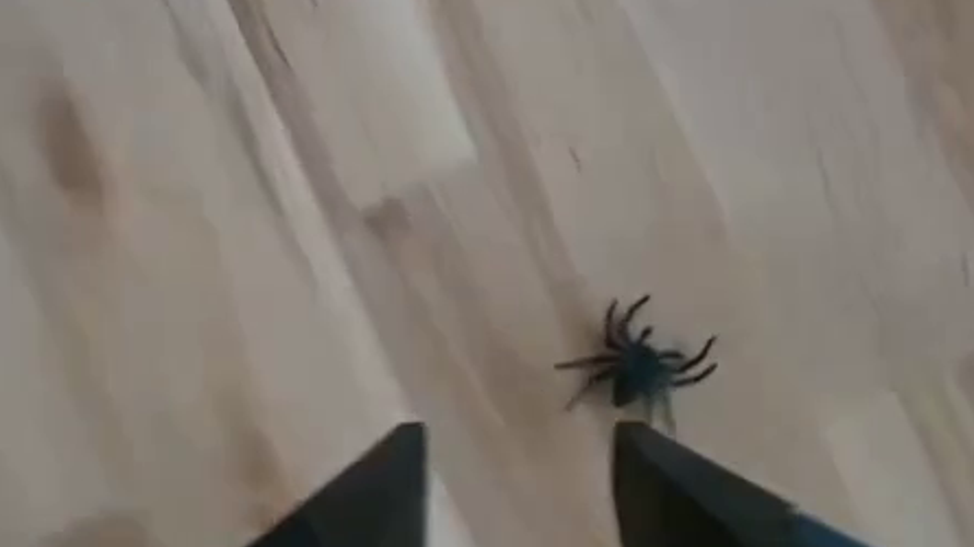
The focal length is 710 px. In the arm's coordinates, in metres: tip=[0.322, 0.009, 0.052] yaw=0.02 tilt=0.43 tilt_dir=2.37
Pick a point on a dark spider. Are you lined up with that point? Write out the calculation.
Dark spider: pixel (646, 373)
Going straight down, the gripper lands at: (587, 394)
Offset right in the image ≈ 0.014 m
Offset up in the image ≈ 0.005 m
Image right, in the arm's axes = (cos(yaw), sin(yaw)) = (cos(0.02), sin(0.02)) = (1.000, 0.020)
Image up, in the arm's axes = (-sin(yaw), cos(yaw)) = (-0.020, 1.000)
Move = offset right * image right + offset up * image up = 0.014 * (1.000, 0.020) + 0.005 * (-0.020, 1.000) = (0.014, 0.005) m
Target = tip + move = (0.322, 0.009) + (0.014, 0.005) = (0.336, 0.014) m
Length of the move = sqrt(0.014^2 + 0.005^2) = 0.015 m
Lined up (within 0.02 m)? 0.015 < 0.02, so yes
